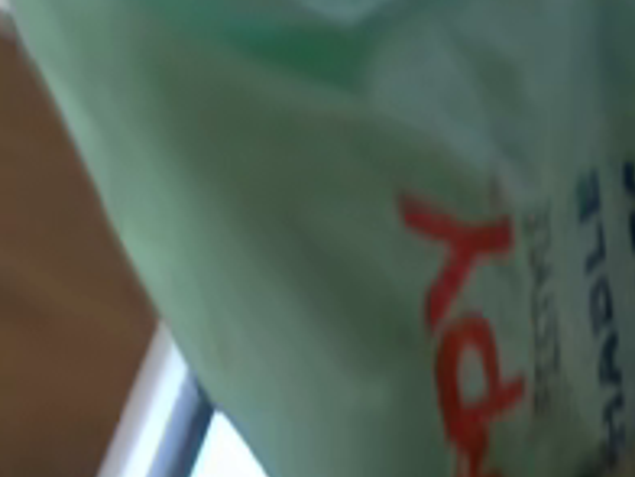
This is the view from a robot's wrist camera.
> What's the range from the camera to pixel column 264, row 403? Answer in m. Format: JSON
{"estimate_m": 0.072}
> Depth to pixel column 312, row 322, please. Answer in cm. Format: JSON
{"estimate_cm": 7.1}
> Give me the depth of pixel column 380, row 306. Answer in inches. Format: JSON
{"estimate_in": 2.8}
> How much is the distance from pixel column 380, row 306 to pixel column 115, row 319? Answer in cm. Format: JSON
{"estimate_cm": 17.0}
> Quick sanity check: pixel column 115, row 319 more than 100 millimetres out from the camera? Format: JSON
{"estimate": true}
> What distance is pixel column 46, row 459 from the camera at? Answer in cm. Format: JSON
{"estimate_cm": 22.2}
